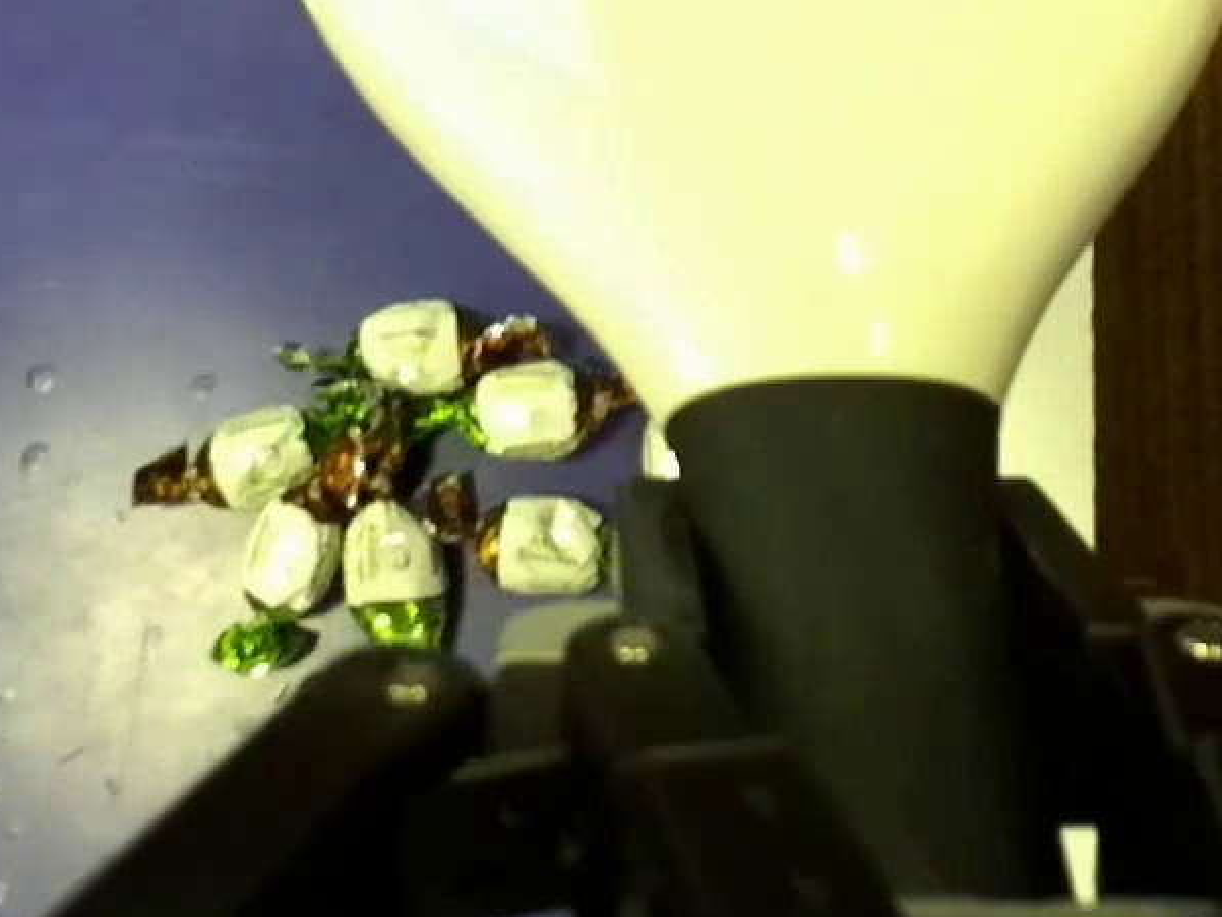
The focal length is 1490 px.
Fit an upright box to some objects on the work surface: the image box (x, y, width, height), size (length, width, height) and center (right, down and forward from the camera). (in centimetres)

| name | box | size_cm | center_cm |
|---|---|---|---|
| wrapped candy | [352, 299, 201, 97] | [4.1, 1.8, 1.7] | [-3.5, -2.4, 33.4] |
| wrapped candy | [132, 405, 183, 105] | [4.1, 2.0, 1.5] | [-8.7, 0.2, 33.4] |

